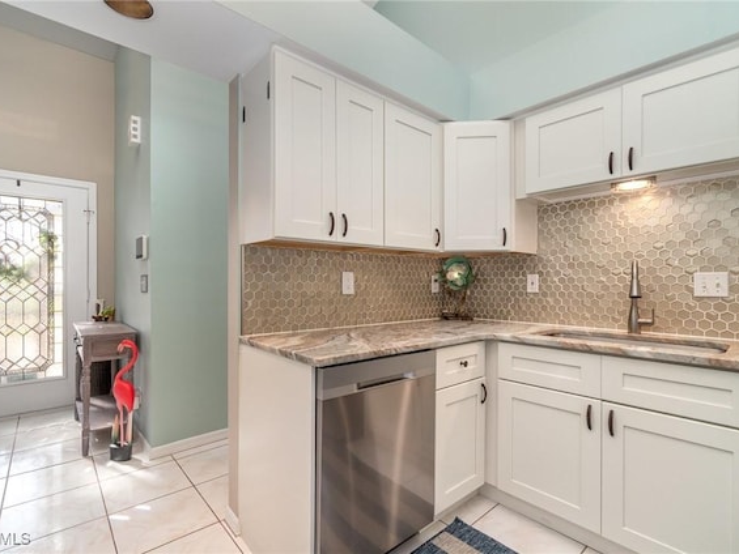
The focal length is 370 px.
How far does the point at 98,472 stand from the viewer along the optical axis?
7.51ft

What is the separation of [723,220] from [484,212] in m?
1.12

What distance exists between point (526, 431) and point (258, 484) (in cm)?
133

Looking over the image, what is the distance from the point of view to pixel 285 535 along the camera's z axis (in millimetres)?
1429

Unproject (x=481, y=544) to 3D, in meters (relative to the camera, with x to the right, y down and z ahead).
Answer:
(0.52, 1.25, 1.73)

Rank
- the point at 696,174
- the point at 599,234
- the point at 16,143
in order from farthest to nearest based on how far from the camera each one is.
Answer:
the point at 16,143 → the point at 599,234 → the point at 696,174

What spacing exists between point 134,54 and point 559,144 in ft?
11.2

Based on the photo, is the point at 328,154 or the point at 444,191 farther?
the point at 444,191

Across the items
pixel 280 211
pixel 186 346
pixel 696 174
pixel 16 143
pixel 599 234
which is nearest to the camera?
pixel 280 211

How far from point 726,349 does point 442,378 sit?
120 cm

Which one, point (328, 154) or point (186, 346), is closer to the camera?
point (328, 154)

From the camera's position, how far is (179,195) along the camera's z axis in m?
2.65

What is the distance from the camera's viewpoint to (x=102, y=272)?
12.1ft

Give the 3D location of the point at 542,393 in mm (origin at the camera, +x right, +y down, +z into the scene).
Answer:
(847, 576, 1833)

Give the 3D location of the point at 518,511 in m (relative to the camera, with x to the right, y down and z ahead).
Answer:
(0.78, 1.24, 1.96)

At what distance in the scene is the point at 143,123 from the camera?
107 inches

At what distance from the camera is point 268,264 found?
6.10 ft

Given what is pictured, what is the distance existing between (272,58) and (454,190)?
4.23ft

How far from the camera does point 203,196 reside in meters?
2.77

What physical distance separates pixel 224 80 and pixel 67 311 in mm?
3049

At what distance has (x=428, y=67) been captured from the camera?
216 centimetres

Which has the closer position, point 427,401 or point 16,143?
point 427,401

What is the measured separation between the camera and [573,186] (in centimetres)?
205
